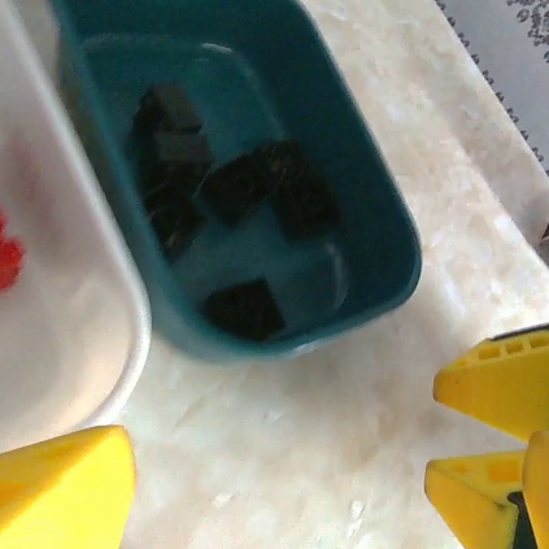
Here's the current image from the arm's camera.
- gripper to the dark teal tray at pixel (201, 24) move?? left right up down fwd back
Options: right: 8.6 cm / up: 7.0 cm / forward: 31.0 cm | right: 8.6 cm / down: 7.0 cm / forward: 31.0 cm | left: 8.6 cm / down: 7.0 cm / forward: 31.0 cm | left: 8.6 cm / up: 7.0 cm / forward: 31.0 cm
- left: 8.6 cm / up: 7.0 cm / forward: 31.0 cm
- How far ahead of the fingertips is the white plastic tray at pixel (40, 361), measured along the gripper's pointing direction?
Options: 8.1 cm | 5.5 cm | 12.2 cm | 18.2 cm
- 12.2 cm
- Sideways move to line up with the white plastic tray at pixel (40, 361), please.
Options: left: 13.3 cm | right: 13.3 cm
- left: 13.3 cm
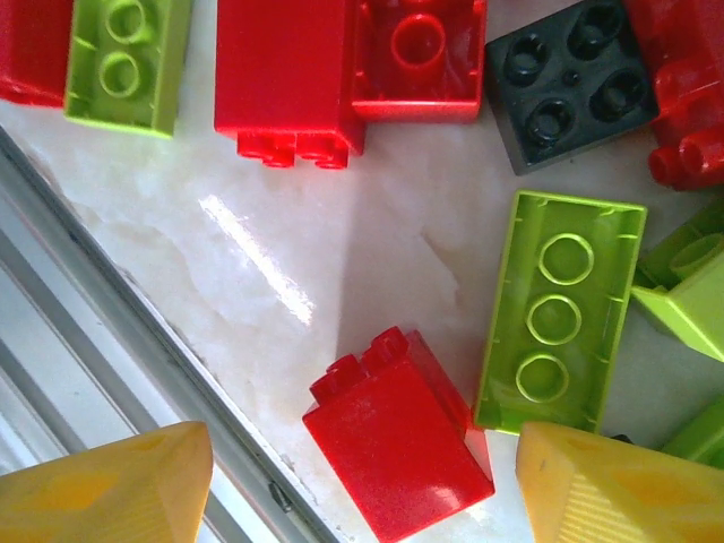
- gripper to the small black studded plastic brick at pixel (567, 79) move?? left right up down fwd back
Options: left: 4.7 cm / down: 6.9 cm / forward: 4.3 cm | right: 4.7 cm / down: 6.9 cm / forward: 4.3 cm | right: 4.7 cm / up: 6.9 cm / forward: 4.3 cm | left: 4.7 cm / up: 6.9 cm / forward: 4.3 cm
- right: 4.7 cm / up: 6.9 cm / forward: 4.3 cm
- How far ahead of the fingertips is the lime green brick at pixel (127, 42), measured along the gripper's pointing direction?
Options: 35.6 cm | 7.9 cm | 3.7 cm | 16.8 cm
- 7.9 cm
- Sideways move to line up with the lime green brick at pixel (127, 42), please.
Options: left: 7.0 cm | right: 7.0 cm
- left: 7.0 cm
